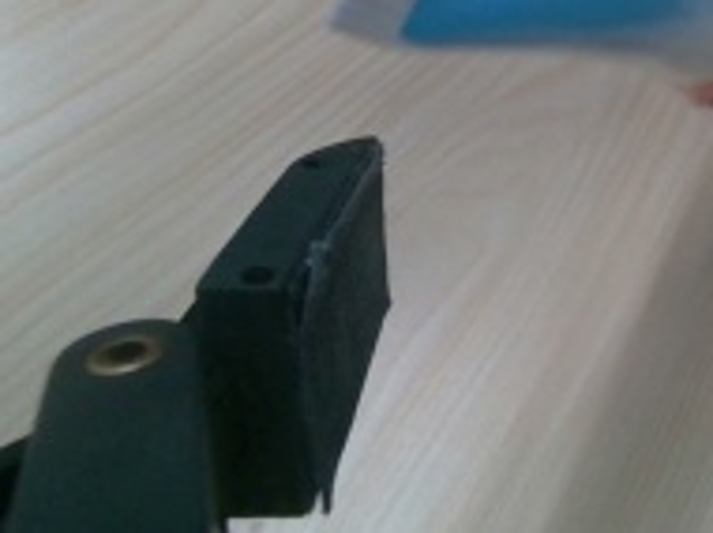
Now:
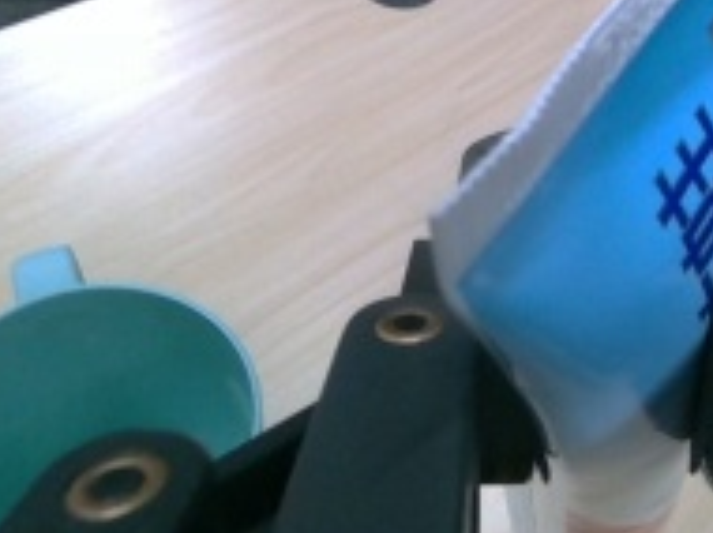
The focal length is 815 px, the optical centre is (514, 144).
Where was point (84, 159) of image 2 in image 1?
out of view
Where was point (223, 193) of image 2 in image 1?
out of view
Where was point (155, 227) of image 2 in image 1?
out of view
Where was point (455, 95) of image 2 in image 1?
out of view
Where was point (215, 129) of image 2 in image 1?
out of view
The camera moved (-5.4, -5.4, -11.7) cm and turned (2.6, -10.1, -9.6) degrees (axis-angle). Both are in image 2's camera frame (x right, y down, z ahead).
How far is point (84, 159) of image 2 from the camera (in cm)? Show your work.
In image 1: out of view, so can't triangulate
Depth ~ 37.5 cm
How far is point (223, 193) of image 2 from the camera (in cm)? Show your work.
In image 1: out of view, so can't triangulate
Depth ~ 37.8 cm
